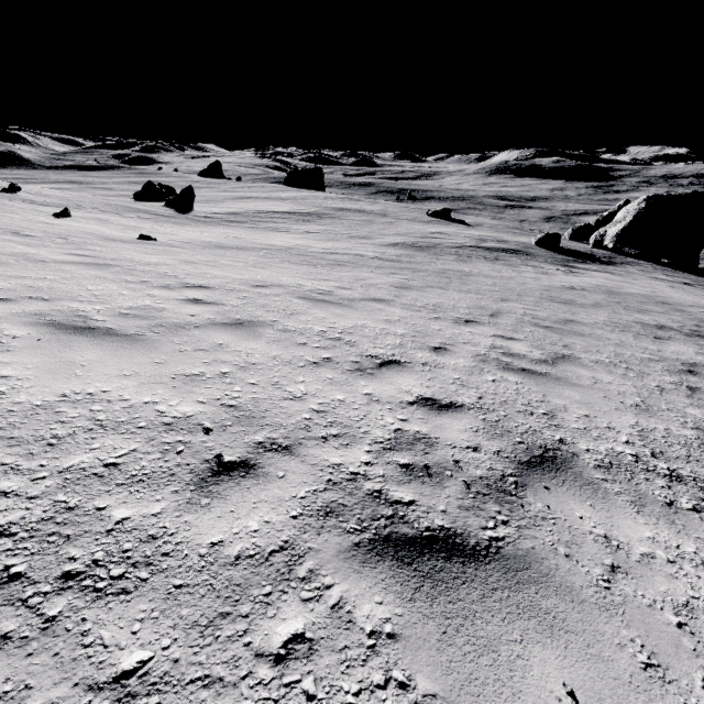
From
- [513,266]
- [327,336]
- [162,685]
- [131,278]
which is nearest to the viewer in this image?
[162,685]

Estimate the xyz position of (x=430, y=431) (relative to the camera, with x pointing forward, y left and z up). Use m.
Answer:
(3.38, -0.75, -0.77)

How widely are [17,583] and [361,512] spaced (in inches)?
65.1

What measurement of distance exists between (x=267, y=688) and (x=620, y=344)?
9.95 meters

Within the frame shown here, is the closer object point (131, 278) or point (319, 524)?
point (319, 524)

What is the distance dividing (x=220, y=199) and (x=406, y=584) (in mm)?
56972

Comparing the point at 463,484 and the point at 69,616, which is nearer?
the point at 69,616

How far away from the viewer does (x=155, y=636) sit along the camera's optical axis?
4.62 ft

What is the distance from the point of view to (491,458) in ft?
10.4

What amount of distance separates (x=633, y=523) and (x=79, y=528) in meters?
3.67

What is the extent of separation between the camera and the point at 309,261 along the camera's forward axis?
1366cm

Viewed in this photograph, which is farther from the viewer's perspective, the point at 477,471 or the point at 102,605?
the point at 477,471

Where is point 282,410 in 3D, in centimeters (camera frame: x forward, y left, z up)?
(320, 64, -54)

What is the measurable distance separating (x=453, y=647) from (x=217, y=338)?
3910mm

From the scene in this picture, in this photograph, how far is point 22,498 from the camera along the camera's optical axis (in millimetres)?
1816

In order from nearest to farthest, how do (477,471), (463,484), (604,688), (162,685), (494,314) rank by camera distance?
(162,685) < (604,688) < (463,484) < (477,471) < (494,314)

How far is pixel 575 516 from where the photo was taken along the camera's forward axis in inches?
105

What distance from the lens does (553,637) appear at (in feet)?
5.77

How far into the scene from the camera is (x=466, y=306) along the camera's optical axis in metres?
9.69

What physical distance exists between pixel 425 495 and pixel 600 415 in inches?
131

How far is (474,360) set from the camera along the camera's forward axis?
5590 mm

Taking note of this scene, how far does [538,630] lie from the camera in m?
1.77

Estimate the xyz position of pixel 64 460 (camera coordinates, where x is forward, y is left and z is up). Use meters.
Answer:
(2.11, 1.72, -0.65)
